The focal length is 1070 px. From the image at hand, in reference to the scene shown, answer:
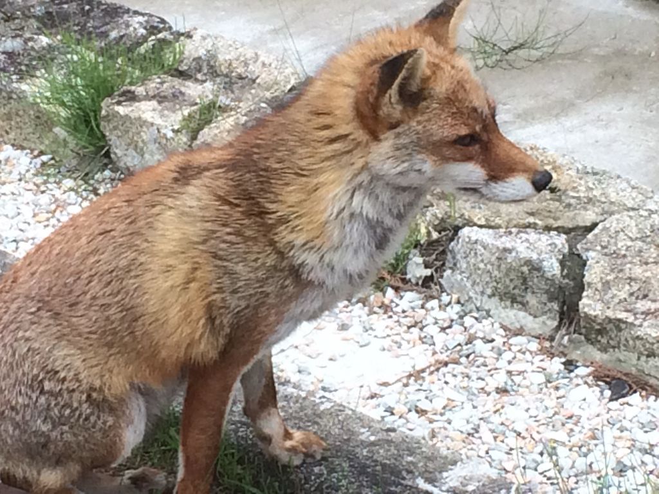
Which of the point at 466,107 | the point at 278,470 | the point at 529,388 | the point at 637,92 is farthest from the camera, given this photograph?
the point at 637,92

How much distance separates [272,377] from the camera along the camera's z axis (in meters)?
3.41

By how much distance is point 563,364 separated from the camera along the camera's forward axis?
4.34 m

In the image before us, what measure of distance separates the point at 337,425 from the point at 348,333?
103cm

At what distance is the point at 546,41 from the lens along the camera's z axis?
742cm

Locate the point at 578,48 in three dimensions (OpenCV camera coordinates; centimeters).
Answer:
(173, -138, 740)

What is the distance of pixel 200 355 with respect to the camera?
9.70ft

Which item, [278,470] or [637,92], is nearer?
[278,470]

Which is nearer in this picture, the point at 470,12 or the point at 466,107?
the point at 466,107

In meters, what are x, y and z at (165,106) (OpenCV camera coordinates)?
(-0.86, -0.73, 5.56)

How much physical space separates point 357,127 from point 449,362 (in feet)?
6.01

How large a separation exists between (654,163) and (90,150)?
3.16 m

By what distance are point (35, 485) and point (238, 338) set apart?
76 cm

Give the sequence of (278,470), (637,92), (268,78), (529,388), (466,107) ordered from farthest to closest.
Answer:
(637,92) > (268,78) > (529,388) > (278,470) > (466,107)

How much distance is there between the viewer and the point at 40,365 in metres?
2.96

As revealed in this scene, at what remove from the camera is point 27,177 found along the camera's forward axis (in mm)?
5867

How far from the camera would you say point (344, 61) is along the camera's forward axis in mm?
2973

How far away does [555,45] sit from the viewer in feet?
24.2

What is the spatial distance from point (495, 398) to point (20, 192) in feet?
9.59

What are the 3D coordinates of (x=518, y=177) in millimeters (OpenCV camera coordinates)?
(503, -186, 2836)

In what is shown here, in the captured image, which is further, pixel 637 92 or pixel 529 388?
pixel 637 92

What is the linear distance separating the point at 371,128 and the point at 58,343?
1055 mm

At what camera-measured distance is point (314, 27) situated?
7852 mm
